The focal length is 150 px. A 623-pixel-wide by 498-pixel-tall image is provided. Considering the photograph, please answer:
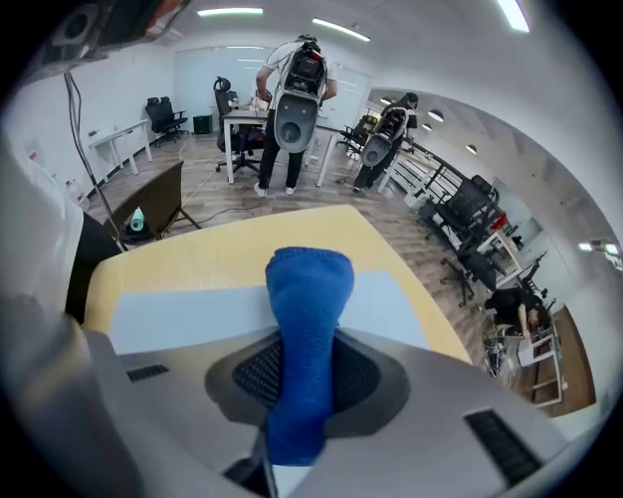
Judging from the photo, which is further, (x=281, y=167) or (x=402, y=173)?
(x=402, y=173)

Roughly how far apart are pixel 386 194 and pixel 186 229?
2877 mm

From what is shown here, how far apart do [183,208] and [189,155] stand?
1665 mm

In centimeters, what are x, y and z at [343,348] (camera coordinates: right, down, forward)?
(1.9, 5.9, 7.7)

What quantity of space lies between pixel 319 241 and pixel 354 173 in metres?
2.91

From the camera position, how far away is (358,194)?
2.12 m

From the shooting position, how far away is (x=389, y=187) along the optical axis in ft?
8.84

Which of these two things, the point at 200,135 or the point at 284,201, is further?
the point at 200,135

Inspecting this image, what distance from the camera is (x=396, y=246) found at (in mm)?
1563

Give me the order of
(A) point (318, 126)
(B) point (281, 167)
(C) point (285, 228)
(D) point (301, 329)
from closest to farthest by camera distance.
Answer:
(D) point (301, 329) < (C) point (285, 228) < (A) point (318, 126) < (B) point (281, 167)

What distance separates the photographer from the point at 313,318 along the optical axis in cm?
7.7

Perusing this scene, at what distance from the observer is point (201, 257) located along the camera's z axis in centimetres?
20.7

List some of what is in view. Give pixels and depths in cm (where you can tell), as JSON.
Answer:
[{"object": "cloth", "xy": [309, 293], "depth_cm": 8.1}, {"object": "sheet", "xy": [181, 308]}]

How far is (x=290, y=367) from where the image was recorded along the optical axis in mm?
78

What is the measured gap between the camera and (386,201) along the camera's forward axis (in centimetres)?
222.5

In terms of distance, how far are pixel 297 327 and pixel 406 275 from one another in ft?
0.93

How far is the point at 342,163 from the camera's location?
288.4 cm

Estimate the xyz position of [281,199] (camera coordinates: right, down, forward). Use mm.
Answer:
(-339, -556, 1609)
